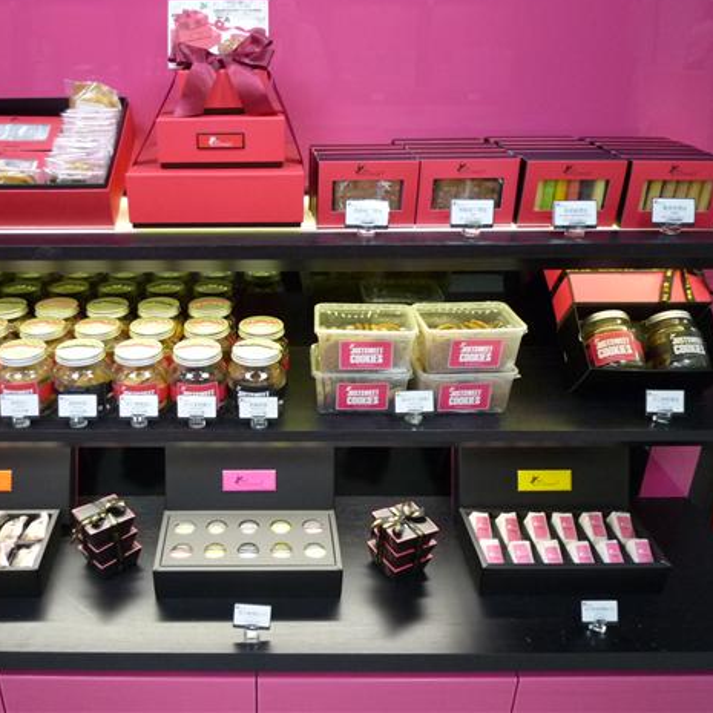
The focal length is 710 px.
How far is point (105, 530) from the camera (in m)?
1.384
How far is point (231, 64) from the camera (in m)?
1.056
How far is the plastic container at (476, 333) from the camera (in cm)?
120.2
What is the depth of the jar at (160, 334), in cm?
131.4
